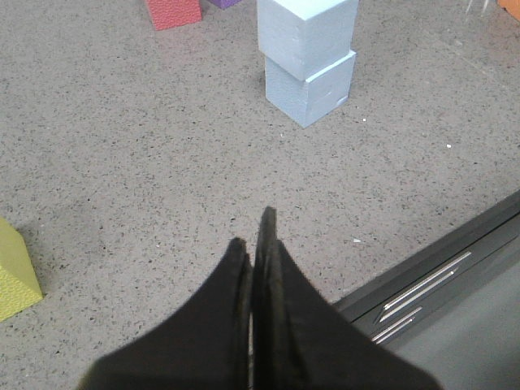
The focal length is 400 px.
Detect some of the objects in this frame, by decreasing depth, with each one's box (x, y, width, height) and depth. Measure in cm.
1. light blue cube: [266, 50, 90, 78], 36.4 cm
2. light blue cube: [258, 0, 100, 80], 31.2 cm
3. yellow block: [0, 217, 43, 104], 27.6 cm

